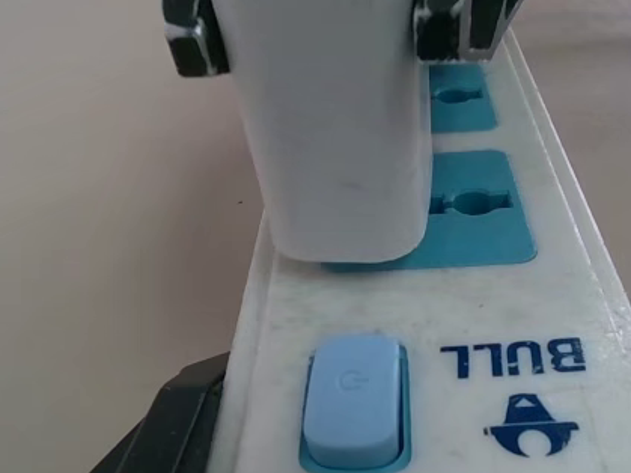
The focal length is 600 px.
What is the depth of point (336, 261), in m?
0.085
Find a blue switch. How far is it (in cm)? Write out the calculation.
Pixel: (353, 404)
Opposite edges: (305, 402), (404, 405)
Apparent span = √((404 - 305)² + (405 - 402)²) = 99 px
Actual span ≈ 1.1 cm
Depth = focal length · actual span / apparent span = 600 · 1.1 / 99 = 6.7 cm
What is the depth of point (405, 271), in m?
0.087
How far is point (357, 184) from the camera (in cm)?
7.7
